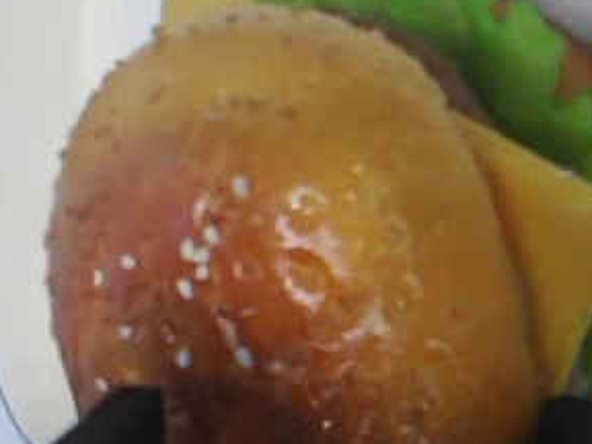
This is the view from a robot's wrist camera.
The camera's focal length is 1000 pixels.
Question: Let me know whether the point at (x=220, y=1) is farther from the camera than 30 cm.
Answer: No

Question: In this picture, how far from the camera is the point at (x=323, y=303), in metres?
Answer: 0.109 m

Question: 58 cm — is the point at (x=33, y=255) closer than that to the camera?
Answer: Yes

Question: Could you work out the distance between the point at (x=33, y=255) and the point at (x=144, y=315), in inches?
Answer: 7.3 in

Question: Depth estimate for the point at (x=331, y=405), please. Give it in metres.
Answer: 0.111 m

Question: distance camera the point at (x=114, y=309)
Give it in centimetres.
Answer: 12.7 cm

